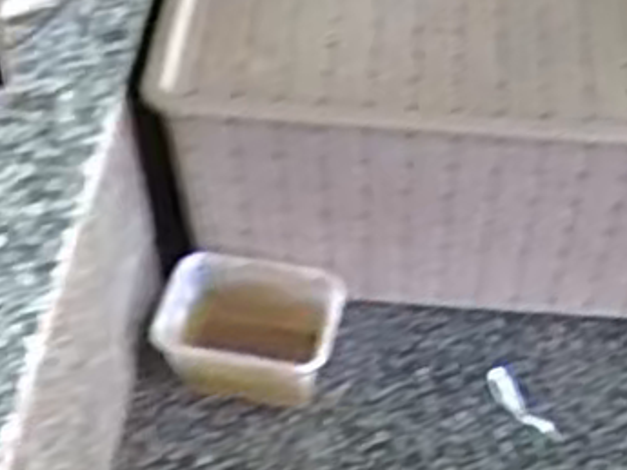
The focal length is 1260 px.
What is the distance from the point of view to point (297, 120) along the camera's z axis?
744 mm

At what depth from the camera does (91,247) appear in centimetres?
70.5

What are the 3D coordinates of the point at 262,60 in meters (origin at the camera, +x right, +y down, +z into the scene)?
(-0.031, -0.105, 0.766)

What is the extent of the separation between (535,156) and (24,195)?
291mm

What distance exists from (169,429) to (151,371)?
43 mm

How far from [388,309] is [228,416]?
0.135m

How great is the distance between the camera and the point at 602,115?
0.735 meters

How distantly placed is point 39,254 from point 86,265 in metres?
0.039

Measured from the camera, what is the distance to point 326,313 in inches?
31.38

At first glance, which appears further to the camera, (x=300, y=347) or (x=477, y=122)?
(x=300, y=347)

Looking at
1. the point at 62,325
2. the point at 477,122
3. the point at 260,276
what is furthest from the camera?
the point at 260,276

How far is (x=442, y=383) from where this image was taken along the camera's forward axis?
80.8 centimetres

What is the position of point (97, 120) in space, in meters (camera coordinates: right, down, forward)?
(-0.122, -0.065, 0.726)

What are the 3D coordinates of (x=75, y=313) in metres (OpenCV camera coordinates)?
(-0.125, 0.041, 0.677)

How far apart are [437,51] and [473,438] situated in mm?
242

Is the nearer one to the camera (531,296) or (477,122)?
(477,122)

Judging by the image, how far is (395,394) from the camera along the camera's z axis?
805mm

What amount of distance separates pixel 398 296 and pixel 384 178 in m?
0.109

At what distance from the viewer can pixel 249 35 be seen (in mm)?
781

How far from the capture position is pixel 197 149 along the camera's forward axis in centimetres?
76.1

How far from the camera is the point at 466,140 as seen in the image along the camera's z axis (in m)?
0.727

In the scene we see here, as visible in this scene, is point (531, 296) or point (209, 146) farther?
point (531, 296)

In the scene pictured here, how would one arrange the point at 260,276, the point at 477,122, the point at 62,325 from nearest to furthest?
the point at 62,325 < the point at 477,122 < the point at 260,276
